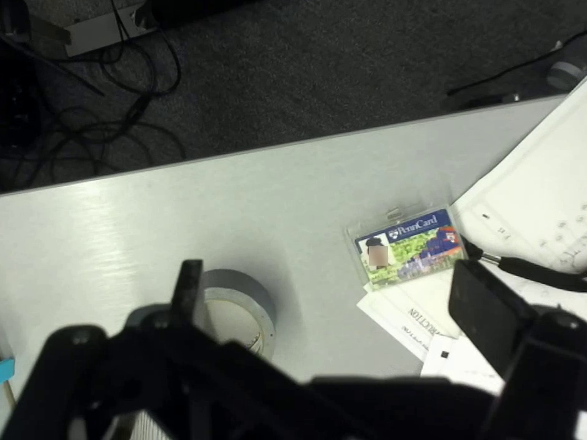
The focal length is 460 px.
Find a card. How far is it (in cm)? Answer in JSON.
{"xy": [409, 246], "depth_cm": 41.5}
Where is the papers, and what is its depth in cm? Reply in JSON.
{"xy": [579, 172], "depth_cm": 40.1}
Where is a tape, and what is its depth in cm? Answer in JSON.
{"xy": [262, 295], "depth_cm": 43.0}
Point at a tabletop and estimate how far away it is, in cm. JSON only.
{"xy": [310, 183], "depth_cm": 42.2}
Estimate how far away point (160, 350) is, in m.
0.105
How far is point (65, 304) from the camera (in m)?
0.473
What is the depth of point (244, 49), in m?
1.092
